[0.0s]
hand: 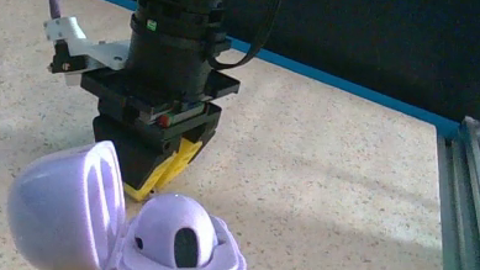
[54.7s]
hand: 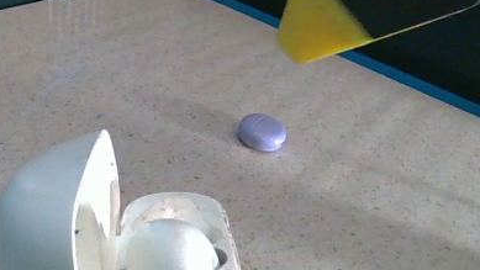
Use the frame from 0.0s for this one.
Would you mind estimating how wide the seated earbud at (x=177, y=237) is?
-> 1.3 centimeters.
